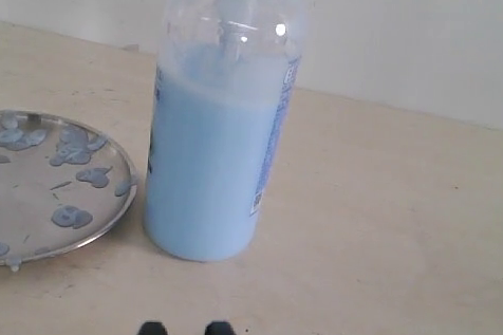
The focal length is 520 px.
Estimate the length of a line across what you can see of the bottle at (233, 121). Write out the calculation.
Actual size ≈ 8.0 cm
Edges: (155, 109), (280, 129)
Apparent size = √((280 - 155)² + (129 - 109)²) = 127 px
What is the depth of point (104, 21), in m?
0.667
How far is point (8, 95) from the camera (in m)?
0.545
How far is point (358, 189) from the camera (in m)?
0.490
